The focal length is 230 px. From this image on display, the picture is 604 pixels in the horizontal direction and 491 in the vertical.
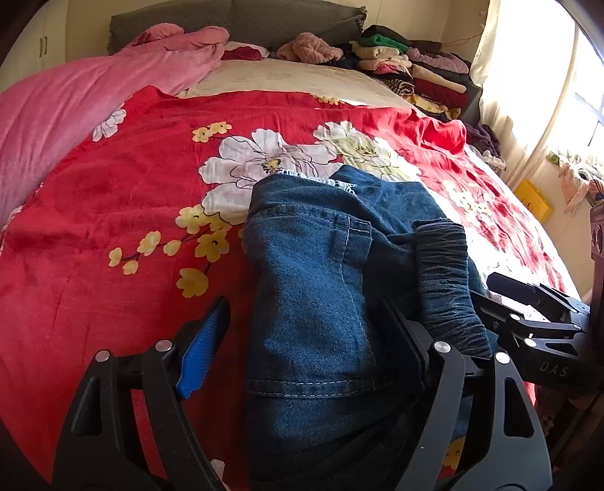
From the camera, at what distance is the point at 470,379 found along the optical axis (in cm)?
5.4

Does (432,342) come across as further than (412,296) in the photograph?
No

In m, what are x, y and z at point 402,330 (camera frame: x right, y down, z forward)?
(0.039, 0.034, 0.080)

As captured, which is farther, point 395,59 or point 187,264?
point 395,59

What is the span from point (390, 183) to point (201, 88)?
635 millimetres

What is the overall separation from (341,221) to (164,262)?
0.409 ft

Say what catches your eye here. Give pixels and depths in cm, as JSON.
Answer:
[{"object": "red floral bedspread", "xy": [125, 212], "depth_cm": 16.6}]

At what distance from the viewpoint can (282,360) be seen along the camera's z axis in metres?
0.08

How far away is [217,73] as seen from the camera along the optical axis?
72.2 cm

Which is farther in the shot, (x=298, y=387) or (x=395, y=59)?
(x=395, y=59)

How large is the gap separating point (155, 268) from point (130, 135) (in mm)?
266

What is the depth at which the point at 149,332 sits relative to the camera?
4.47 inches

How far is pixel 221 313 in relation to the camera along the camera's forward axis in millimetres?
105

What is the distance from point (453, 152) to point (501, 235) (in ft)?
0.88

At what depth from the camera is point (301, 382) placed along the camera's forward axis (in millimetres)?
72

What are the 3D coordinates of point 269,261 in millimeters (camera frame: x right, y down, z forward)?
(-14, 9, 100)

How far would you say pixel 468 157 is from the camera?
0.41 metres

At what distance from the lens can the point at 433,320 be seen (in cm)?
9.2
